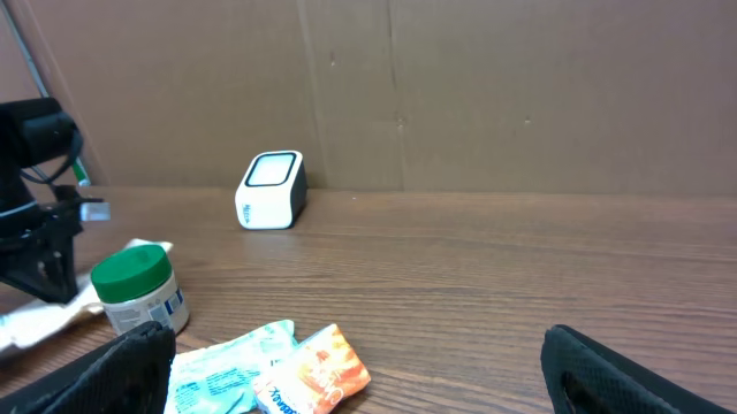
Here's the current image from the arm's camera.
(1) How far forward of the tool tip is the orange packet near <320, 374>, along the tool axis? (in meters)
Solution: 0.126 meters
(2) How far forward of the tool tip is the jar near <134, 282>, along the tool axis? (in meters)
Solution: 0.205 meters
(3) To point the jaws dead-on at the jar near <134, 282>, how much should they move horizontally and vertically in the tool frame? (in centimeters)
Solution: Left by 21.2 centimeters and down by 13.3 centimeters
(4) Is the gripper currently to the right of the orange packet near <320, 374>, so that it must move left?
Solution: Yep
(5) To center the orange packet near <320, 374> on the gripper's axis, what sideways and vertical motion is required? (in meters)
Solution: Left by 0.034 meters and down by 0.156 meters
